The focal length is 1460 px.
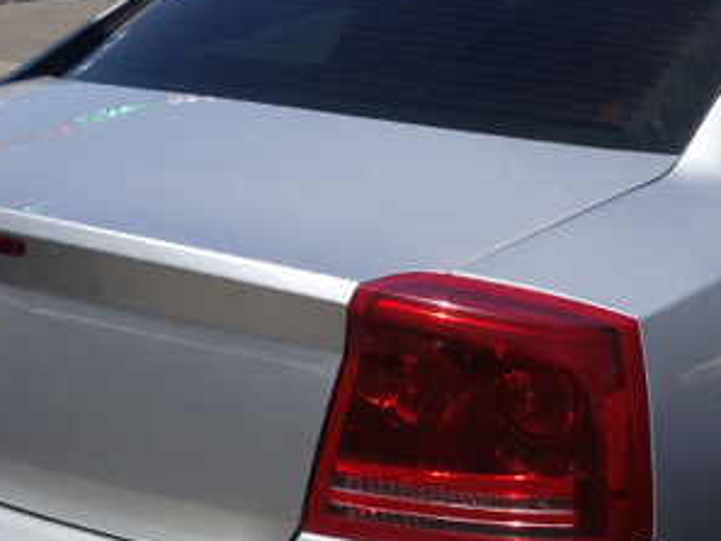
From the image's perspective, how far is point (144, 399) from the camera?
1961 mm

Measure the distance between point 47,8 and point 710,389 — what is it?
12822 mm

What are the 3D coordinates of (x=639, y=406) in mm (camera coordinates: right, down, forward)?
(347, 169, 1792)

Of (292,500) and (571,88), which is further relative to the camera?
(571,88)

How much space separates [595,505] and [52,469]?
2.51 ft

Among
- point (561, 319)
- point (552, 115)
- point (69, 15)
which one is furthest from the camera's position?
point (69, 15)

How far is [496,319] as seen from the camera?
1.78m

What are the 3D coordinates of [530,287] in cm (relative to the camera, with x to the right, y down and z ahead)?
(21, 2, 182)

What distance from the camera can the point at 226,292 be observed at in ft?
6.18

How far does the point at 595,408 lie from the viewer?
5.81 ft

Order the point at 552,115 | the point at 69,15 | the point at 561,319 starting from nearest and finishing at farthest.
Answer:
the point at 561,319 < the point at 552,115 < the point at 69,15

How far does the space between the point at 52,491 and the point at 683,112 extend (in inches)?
43.7

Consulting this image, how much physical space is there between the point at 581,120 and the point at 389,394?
28.8 inches

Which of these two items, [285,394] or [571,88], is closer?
[285,394]

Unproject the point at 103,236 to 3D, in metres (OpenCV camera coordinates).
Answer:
(-0.34, -0.04, 1.99)

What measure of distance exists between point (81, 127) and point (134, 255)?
1.86 feet

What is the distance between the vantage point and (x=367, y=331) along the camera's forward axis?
1.80 m

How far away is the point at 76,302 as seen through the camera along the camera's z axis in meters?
2.01

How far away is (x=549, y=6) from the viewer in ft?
8.69

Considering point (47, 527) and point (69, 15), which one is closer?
point (47, 527)

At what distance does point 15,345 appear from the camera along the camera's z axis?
81.5 inches

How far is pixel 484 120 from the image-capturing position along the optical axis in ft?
7.80

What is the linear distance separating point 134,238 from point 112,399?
8.5 inches
